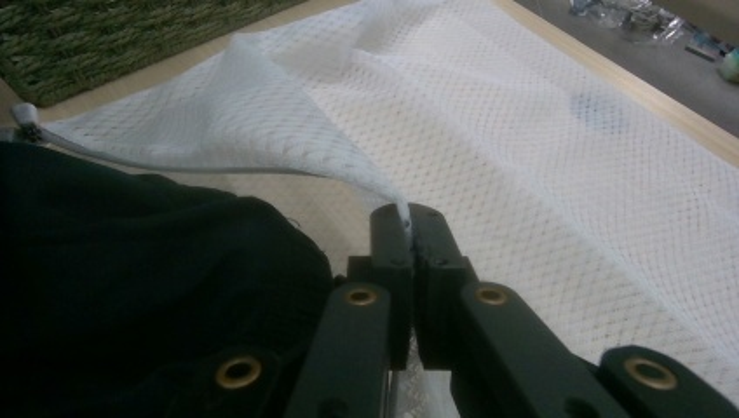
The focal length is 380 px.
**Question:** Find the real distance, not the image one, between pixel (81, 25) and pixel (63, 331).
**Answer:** Approximately 19cm.

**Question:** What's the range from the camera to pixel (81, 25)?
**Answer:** Approximately 22cm.

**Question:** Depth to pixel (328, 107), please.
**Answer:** Approximately 26cm.

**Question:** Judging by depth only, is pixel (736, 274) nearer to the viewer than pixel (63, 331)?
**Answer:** Nope.

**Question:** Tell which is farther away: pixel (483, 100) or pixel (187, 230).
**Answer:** Pixel (483, 100).

